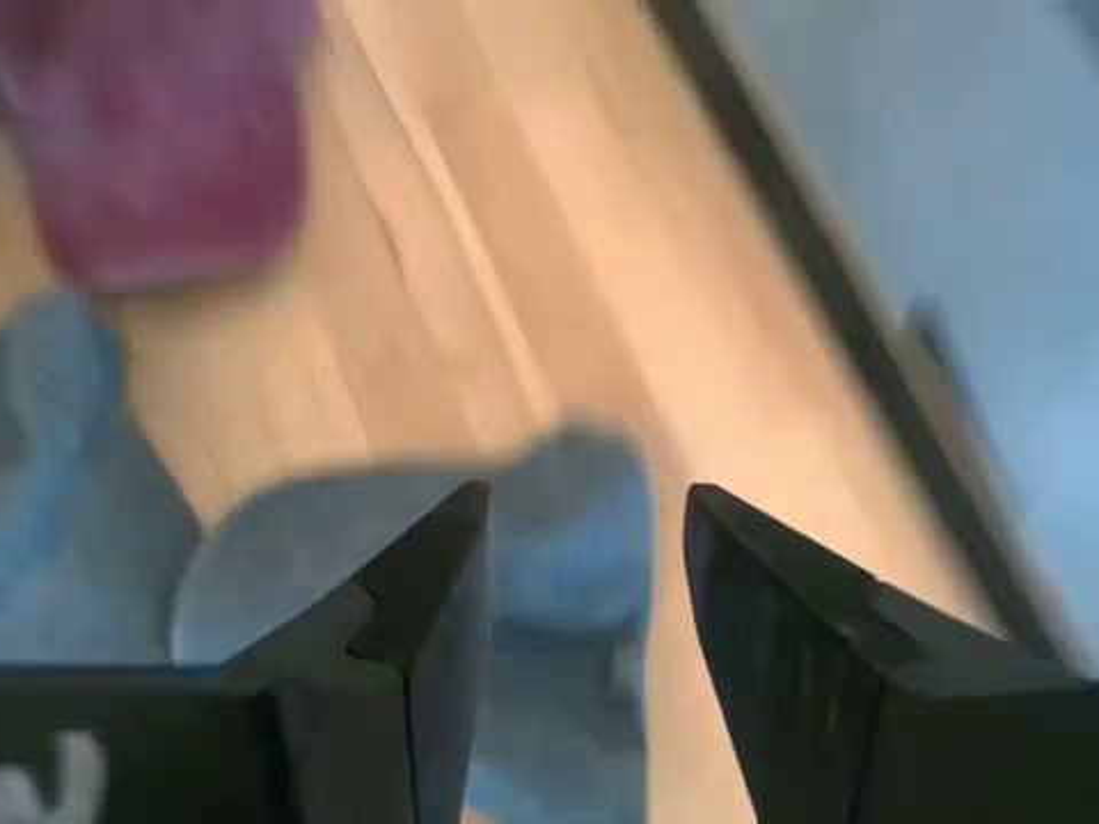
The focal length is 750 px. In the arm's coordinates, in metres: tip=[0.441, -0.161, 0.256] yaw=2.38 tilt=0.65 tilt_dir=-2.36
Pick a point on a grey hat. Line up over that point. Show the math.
Grey hat: pixel (536, 550)
Where the gripper would land: (521, 604)
Error right in the image ≈ 0.007 m
Error up in the image ≈ 0.023 m
Image right, in the arm's axes = (cos(yaw), sin(yaw)) = (cos(2.38), sin(2.38)) = (-0.724, 0.690)
Image up, in the arm's axes = (-sin(yaw), cos(yaw)) = (-0.690, -0.724)
Move = error right · image right + error up · image up = 0.007 · (-0.724, 0.690) + 0.023 · (-0.690, -0.724) = (-0.021, -0.012) m
New position = tip + move = (0.441, -0.161) + (-0.021, -0.012) = (0.420, -0.173) m
Distance to move = √((-0.021)² + (-0.012)²) = 0.024 m
Lined up before the move (within 0.02 m)? 0.024 ≥ 0.02, so no
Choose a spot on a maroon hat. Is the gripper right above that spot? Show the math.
Maroon hat: pixel (147, 127)
Where the gripper would land: (521, 604)
Error right in the image ≈ -0.181 m
Error up in the image ≈ 0.223 m
Image right, in the arm's axes = (cos(yaw), sin(yaw)) = (cos(2.38), sin(2.38)) = (-0.724, 0.690)
Image up, in the arm's axes = (-sin(yaw), cos(yaw)) = (-0.690, -0.724)
Move = error right · image right + error up · image up = -0.181 · (-0.724, 0.690) + 0.223 · (-0.690, -0.724) = (-0.023, -0.286) m
New position = tip + move = (0.441, -0.161) + (-0.023, -0.286) = (0.418, -0.447) m
Distance to move = √((-0.023)² + (-0.286)²) = 0.287 m
Lined up (within 0.02 m)? 0.287 ≥ 0.02, so no
